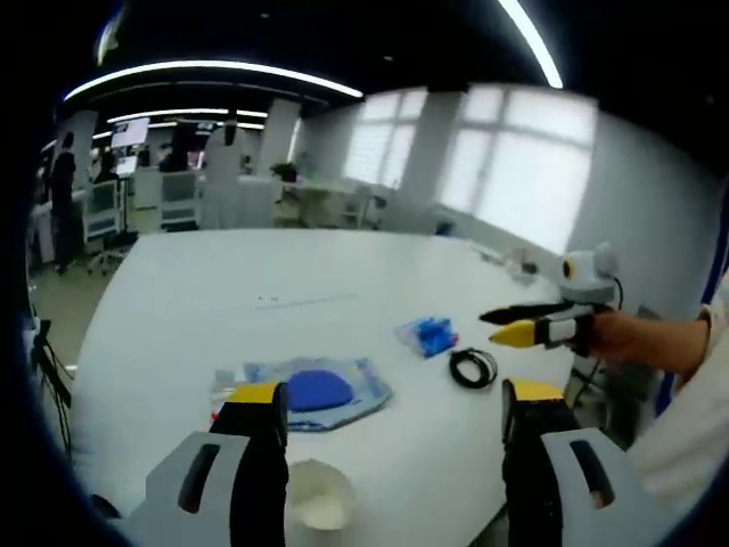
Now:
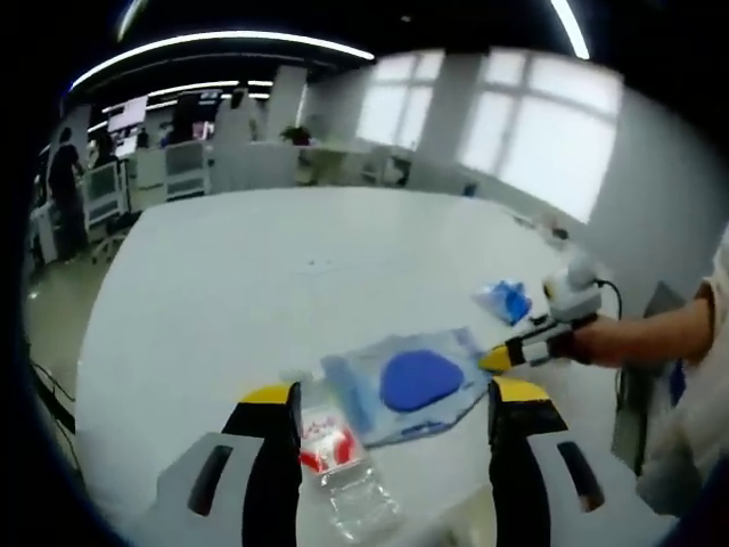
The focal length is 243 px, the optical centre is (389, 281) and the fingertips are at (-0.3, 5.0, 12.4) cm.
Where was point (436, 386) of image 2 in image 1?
[327, 398]
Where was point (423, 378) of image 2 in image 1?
[316, 391]
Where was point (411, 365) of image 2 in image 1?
[309, 380]
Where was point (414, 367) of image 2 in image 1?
[310, 382]
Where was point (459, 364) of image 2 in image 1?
[353, 384]
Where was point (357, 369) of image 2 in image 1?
[267, 376]
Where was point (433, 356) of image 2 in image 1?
[330, 375]
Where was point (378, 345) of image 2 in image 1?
[288, 363]
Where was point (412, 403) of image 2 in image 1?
[301, 406]
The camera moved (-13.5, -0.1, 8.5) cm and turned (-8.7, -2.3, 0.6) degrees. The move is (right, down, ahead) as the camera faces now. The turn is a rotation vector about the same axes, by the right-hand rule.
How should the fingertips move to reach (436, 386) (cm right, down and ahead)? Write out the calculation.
Match in image 1: (327, 398)
Lens distortion: too large to triangulate
Estimated depth ≈ 26.4 cm
Right of the camera ≈ 5.6 cm
Down from the camera ≈ 12.5 cm
From the fingertips = (right, down, depth) - fingertips = (5.6, 12.5, 26.4) - (-0.3, 5.0, 12.4) = (5.9, 7.5, 14.0) cm
Between the fingers? no
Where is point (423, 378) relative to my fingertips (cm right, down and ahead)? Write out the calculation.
Match in image 1: (316, 391)
Lens distortion: too large to triangulate
Estimated depth ≈ 27.0 cm
Right of the camera ≈ 4.0 cm
Down from the camera ≈ 11.6 cm
From the fingertips = (right, down, depth) - fingertips = (4.0, 11.6, 27.0) - (-0.3, 5.0, 12.4) = (4.3, 6.6, 14.6) cm
Between the fingers? no
